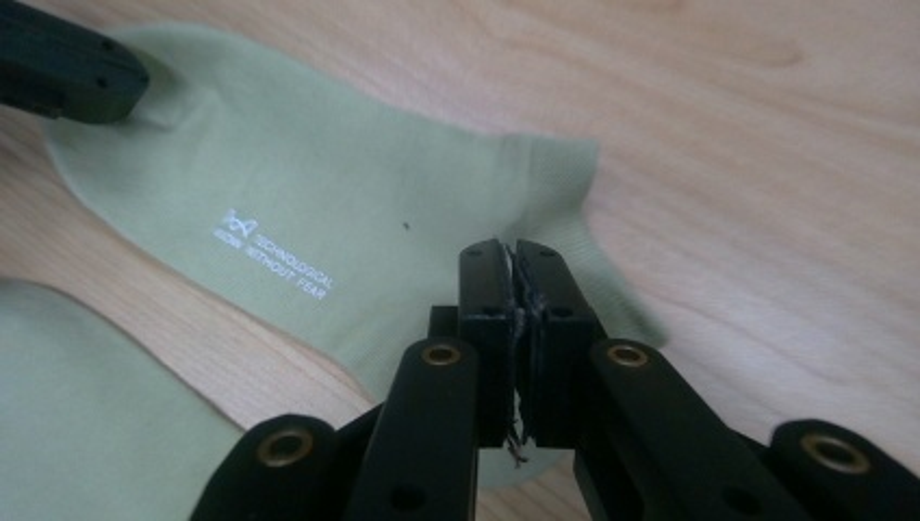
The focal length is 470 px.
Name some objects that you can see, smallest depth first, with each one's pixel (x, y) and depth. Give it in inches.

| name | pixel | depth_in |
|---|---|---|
| green sock | [92, 426] | 5.1 |
| green sock | [335, 215] | 5.7 |

